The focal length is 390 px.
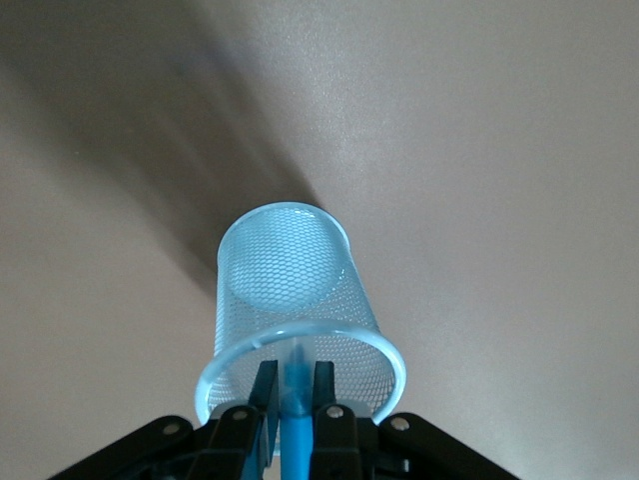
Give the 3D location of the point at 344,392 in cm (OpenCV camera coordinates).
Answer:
(1.1, 7.3, 18.6)

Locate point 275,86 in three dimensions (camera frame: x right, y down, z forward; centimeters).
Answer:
(-2.2, -7.2, 17.8)

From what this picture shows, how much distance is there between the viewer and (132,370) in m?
0.26

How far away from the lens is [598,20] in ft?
0.61

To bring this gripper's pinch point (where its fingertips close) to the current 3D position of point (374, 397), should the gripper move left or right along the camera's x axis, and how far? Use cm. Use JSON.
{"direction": "right", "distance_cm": 3.5}

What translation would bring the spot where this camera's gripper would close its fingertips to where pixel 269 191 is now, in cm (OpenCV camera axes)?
(-1.7, -8.7, 4.3)

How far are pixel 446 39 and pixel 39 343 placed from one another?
0.947 ft

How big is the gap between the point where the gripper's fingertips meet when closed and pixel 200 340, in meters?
0.12

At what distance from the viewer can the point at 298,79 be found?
7.02 inches

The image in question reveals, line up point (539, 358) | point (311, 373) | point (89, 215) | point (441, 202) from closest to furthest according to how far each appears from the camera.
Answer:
point (311, 373), point (89, 215), point (441, 202), point (539, 358)

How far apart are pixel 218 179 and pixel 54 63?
0.269 feet

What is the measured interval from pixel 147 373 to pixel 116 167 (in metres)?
0.15

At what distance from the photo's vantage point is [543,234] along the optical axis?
25.7cm

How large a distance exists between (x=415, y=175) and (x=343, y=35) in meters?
0.08

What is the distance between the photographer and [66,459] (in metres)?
0.31

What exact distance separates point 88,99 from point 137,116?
0.067 ft

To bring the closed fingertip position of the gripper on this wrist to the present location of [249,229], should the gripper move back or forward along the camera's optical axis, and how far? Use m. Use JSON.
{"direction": "forward", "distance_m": 0.036}

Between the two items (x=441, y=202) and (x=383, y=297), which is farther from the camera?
(x=383, y=297)

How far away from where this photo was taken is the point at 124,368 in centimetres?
26.3

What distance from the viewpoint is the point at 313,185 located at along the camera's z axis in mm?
209

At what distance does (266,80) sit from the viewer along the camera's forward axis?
0.18 m

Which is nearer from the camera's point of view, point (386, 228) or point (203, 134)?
point (203, 134)

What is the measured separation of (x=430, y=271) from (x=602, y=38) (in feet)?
0.50

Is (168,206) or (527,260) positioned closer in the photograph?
(168,206)

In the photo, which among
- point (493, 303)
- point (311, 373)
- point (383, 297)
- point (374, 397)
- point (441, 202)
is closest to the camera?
point (311, 373)

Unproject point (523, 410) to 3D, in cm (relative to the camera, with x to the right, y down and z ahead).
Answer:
(20.2, 16.9, 38.4)

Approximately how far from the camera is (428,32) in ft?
0.58
